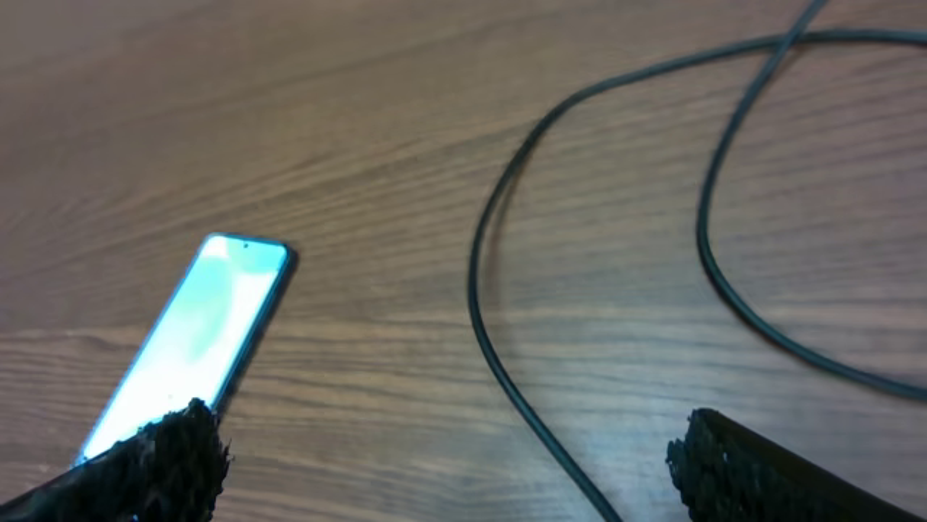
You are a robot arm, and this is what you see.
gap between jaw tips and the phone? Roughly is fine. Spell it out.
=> twenty-two centimetres
